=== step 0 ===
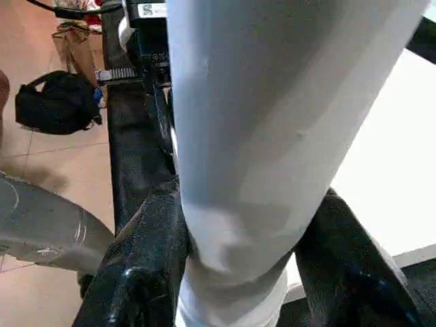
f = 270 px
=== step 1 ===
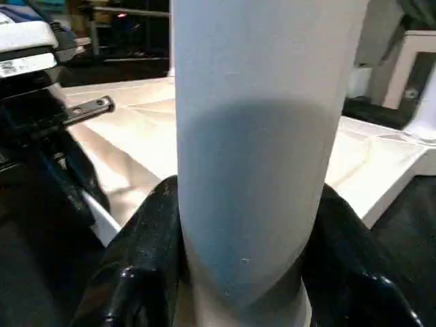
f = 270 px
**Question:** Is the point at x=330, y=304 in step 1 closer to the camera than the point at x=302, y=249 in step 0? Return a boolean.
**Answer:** True

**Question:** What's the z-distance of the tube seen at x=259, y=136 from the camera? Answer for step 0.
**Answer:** 5.5 cm.

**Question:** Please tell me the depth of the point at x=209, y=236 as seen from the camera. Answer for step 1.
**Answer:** 6.2 cm.

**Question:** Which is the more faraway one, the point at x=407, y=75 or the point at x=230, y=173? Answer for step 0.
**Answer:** The point at x=407, y=75.

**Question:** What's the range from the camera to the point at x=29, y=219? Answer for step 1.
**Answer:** 21.7 cm.

